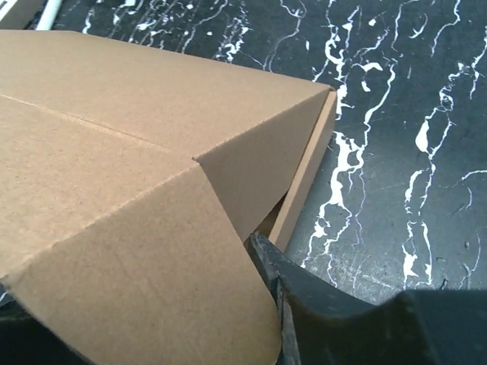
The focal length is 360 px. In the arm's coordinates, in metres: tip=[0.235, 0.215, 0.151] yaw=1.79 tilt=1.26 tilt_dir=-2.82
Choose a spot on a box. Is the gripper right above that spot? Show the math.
Box: pixel (82, 166)
Where the gripper would land: (196, 241)
Error right in the image ≈ -0.012 m
Error up in the image ≈ 0.007 m
Image right, in the arm's axes = (cos(yaw), sin(yaw)) = (cos(1.79), sin(1.79)) = (-0.217, 0.976)
Image up, in the arm's axes = (-sin(yaw), cos(yaw)) = (-0.976, -0.217)
Move = error right × image right + error up × image up = -0.012 × (-0.217, 0.976) + 0.007 × (-0.976, -0.217) = (-0.004, -0.013) m
Target = tip + move = (0.235, 0.215) + (-0.004, -0.013) = (0.231, 0.202) m
Length of the move = √((-0.004)² + (-0.013)²) = 0.014 m
Lined up (within 0.02 m)? 0.014 < 0.02, so yes
